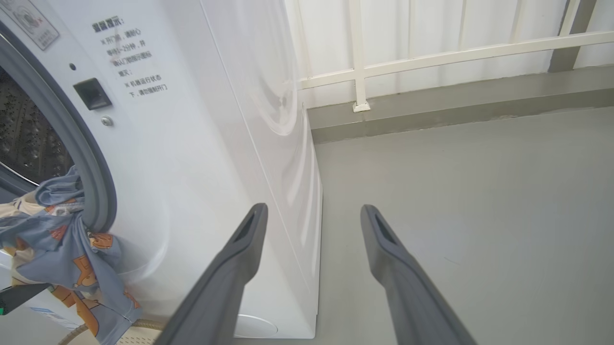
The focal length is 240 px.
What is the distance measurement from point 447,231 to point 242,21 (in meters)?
0.546

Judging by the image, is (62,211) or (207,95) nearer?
(207,95)

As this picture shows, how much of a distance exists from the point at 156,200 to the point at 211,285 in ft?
0.680

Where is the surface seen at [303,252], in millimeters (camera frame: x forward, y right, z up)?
(371, -8, -128)

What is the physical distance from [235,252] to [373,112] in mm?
923

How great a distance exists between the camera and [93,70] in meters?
0.159

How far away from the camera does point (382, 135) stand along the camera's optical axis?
89.9cm

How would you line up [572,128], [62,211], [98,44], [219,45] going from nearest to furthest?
1. [98,44]
2. [219,45]
3. [62,211]
4. [572,128]

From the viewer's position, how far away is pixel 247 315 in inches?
13.13

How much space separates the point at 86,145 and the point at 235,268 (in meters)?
0.227

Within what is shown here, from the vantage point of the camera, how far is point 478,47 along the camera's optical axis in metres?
0.802

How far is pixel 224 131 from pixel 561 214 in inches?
27.01

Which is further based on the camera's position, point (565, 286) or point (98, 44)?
point (565, 286)

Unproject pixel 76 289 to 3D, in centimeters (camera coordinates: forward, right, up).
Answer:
(26.1, -27.5, -13.9)

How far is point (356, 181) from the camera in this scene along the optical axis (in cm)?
71.5

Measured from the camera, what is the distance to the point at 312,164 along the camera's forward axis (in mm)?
551

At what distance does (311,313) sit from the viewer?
374mm

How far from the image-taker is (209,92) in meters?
0.158

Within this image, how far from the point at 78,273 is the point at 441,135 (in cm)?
94.8

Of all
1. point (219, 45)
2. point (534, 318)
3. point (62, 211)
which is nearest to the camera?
point (219, 45)

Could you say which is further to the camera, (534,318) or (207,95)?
(534,318)

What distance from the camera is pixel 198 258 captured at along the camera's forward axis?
254 mm

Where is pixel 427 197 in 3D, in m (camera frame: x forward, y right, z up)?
(0.606, 0.308, -0.066)
